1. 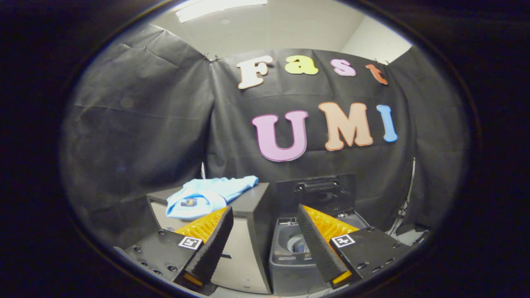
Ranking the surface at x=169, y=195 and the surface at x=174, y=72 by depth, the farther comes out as the surface at x=174, y=72.
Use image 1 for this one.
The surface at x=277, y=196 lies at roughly 0.575 meters from the camera.
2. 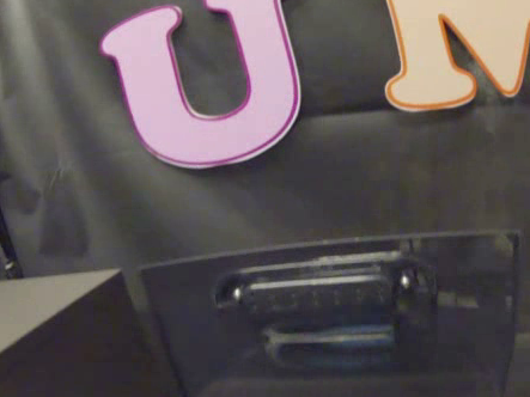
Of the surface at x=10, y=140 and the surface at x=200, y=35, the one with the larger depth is the surface at x=10, y=140.
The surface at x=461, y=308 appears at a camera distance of 0.296 meters.
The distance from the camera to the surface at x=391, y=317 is 0.314 meters.
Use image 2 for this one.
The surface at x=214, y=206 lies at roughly 0.537 meters from the camera.
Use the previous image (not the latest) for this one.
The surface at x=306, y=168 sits 0.733 meters from the camera.
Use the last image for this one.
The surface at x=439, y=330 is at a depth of 0.305 meters.
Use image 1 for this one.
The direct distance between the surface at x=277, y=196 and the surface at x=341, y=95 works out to 0.787 meters.
